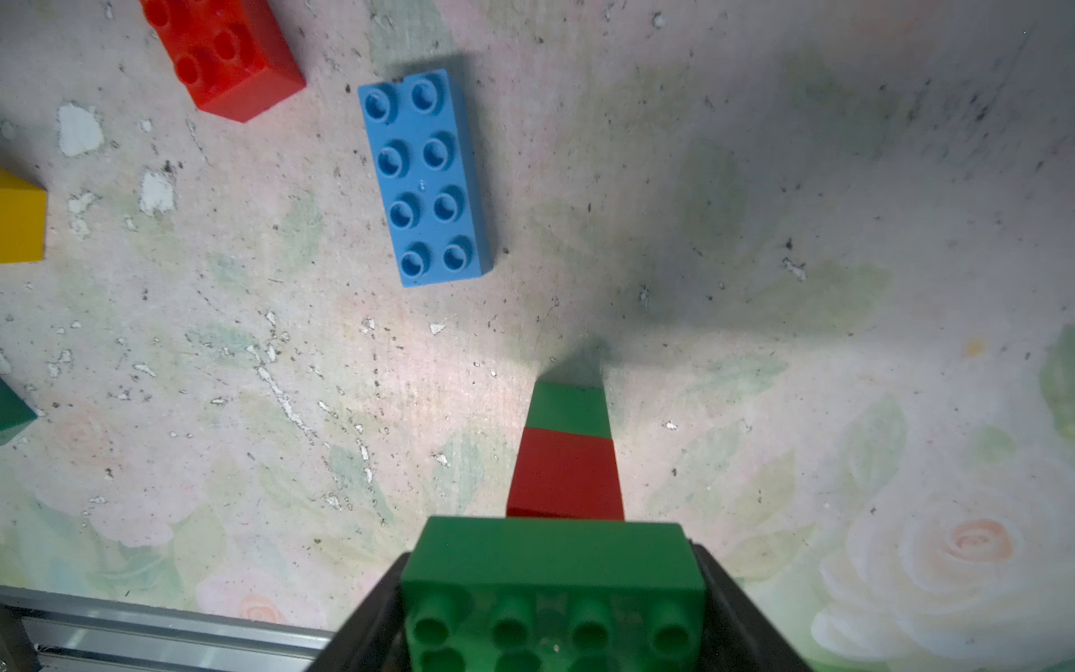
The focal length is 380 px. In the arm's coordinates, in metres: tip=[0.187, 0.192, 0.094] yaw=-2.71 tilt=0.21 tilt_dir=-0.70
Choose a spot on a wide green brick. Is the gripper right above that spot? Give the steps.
Wide green brick: pixel (552, 558)
Going straight down, the gripper lands at: (544, 562)
Error right in the picture ≈ 0.002 m
Error up in the picture ≈ 0.014 m
Picture right, in the arm's axes = (cos(yaw), sin(yaw)) = (cos(-2.71), sin(-2.71)) = (-0.908, -0.418)
Picture up, in the arm's axes = (-sin(yaw), cos(yaw)) = (0.418, -0.908)
Move = error right * picture right + error up * picture up = 0.002 * (-0.908, -0.418) + 0.014 * (0.418, -0.908) = (0.004, -0.014) m
Target = tip + move = (0.187, 0.192) + (0.004, -0.014) = (0.191, 0.178) m
Distance to move = sqrt(0.004^2 + (-0.014)^2) = 0.015 m
Lined up (within 0.02 m)? 0.015 < 0.02, so yes
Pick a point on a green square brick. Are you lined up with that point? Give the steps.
Green square brick: pixel (570, 407)
Going straight down, the gripper lands at: (544, 562)
Error right in the picture ≈ 0.004 m
Error up in the picture ≈ 0.011 m
Picture right, in the arm's axes = (cos(yaw), sin(yaw)) = (cos(-2.71), sin(-2.71)) = (-0.908, -0.418)
Picture up, in the arm's axes = (-sin(yaw), cos(yaw)) = (0.418, -0.908)
Move = error right * picture right + error up * picture up = 0.004 * (-0.908, -0.418) + 0.011 * (0.418, -0.908) = (0.001, -0.012) m
Target = tip + move = (0.187, 0.192) + (0.001, -0.012) = (0.188, 0.180) m
Distance to move = sqrt(0.001^2 + (-0.012)^2) = 0.012 m
Lined up (within 0.02 m)? 0.012 < 0.02, so yes
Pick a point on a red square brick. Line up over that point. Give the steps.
Red square brick: pixel (565, 475)
Going straight down, the gripper lands at: (544, 562)
Error right in the picture ≈ 0.003 m
Error up in the picture ≈ 0.007 m
Picture right, in the arm's axes = (cos(yaw), sin(yaw)) = (cos(-2.71), sin(-2.71)) = (-0.908, -0.418)
Picture up, in the arm's axes = (-sin(yaw), cos(yaw)) = (0.418, -0.908)
Move = error right * picture right + error up * picture up = 0.003 * (-0.908, -0.418) + 0.007 * (0.418, -0.908) = (0.000, -0.008) m
Target = tip + move = (0.187, 0.192) + (0.000, -0.008) = (0.187, 0.184) m
Distance to move = sqrt(0.000^2 + (-0.008)^2) = 0.008 m
Lined up before moving (within 0.02 m)? 0.008 < 0.02, so yes
